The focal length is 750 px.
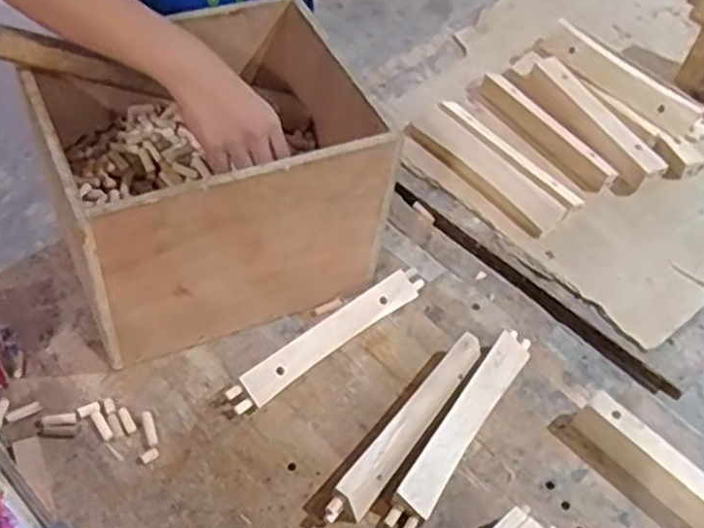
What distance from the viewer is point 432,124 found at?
3.535ft

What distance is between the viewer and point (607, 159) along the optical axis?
3.528ft

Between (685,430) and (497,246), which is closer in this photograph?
(685,430)

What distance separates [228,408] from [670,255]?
605 mm

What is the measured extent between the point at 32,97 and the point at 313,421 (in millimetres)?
425

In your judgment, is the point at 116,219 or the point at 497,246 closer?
the point at 116,219

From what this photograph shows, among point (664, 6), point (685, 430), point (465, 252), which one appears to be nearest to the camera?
point (685, 430)

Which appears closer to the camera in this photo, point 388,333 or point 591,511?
point 591,511

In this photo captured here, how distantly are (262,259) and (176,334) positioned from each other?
0.437 ft

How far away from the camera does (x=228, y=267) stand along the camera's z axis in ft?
2.509

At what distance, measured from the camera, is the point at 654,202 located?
106.4cm

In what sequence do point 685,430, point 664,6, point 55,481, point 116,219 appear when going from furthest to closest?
point 664,6
point 685,430
point 55,481
point 116,219

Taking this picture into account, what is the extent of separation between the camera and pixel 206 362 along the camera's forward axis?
0.824 metres

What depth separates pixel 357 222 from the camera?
0.805 metres

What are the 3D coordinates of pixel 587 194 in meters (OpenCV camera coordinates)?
(0.317, -0.089, 1.056)

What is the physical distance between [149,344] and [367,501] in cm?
29.0

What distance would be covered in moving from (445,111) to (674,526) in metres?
0.611

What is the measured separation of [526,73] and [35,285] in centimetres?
76.8

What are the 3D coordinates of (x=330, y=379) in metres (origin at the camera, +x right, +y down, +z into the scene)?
(-0.026, 0.133, 0.833)

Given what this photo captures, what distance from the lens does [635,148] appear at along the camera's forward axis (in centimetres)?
108.4

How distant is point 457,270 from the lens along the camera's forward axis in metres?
0.967

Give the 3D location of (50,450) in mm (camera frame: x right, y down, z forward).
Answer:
(-309, 192, 730)

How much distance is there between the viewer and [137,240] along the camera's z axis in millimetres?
674
